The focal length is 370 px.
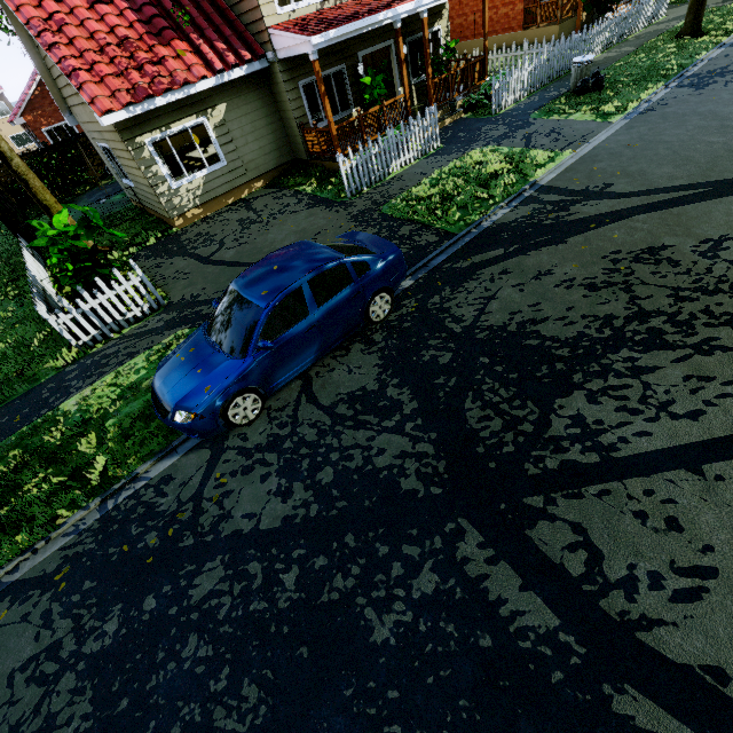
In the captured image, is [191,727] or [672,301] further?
[672,301]

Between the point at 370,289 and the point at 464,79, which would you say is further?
the point at 464,79

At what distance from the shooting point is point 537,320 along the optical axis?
560cm

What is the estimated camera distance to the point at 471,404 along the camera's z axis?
15.7 ft

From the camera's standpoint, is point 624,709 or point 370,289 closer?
point 624,709

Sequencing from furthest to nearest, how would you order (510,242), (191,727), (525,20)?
(525,20), (510,242), (191,727)

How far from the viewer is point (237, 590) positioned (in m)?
3.85

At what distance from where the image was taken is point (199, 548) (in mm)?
4285

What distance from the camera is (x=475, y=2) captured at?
2036 centimetres

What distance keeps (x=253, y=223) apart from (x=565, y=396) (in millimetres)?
9687

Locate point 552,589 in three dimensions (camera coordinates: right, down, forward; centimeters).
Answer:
(164, 197, 323)

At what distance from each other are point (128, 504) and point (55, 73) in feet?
47.7

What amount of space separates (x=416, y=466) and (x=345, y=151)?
11.2 meters

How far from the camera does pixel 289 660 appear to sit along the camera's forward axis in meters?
3.31

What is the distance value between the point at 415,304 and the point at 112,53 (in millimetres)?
10960

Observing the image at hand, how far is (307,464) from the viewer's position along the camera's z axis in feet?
15.6

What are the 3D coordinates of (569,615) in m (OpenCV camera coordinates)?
(1.71, 2.09, 3.08)

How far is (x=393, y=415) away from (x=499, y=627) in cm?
254

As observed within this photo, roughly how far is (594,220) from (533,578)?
6.78 m

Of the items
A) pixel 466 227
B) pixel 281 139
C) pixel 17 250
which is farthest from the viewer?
pixel 17 250

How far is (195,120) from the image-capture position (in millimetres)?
11156

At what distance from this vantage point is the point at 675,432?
12.9 ft

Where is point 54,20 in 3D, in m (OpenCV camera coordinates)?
(-8.14, -9.03, 9.55)
